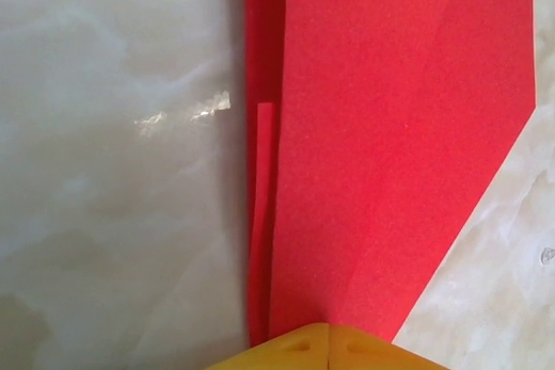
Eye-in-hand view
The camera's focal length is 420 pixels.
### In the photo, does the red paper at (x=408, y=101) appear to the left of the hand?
no

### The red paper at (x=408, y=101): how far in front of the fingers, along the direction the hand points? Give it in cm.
3.0

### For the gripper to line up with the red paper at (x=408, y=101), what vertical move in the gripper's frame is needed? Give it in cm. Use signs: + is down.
-4.8

